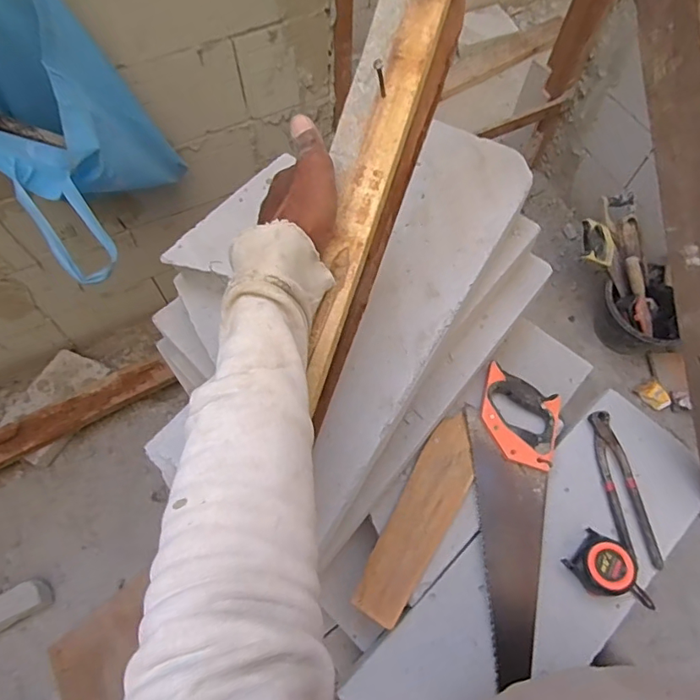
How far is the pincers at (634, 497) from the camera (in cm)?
71.3
